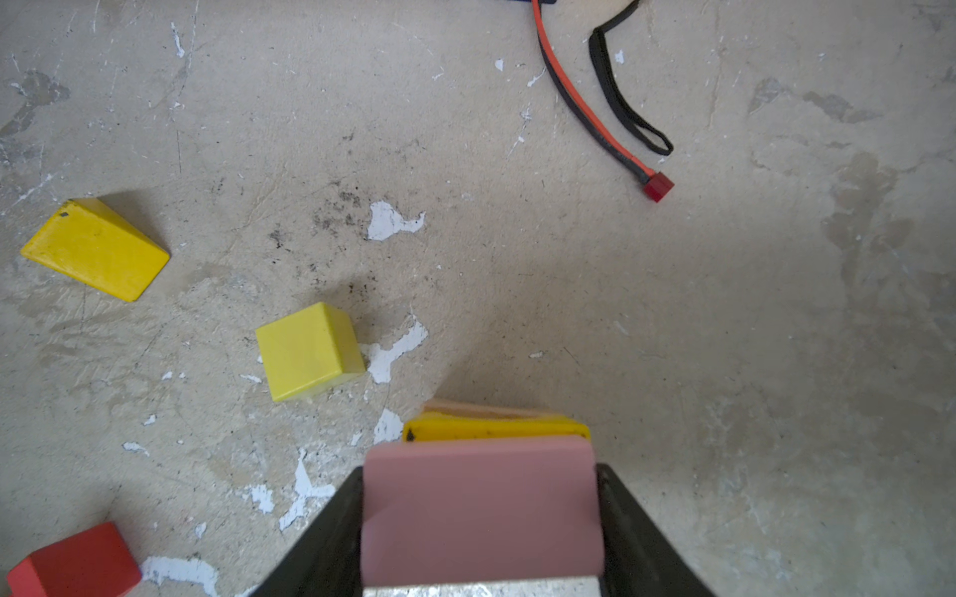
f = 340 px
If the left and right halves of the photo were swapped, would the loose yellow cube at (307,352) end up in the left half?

no

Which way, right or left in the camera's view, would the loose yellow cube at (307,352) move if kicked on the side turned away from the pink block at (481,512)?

right

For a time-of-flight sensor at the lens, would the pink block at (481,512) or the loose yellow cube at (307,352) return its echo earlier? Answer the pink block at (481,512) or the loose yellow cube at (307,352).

the pink block

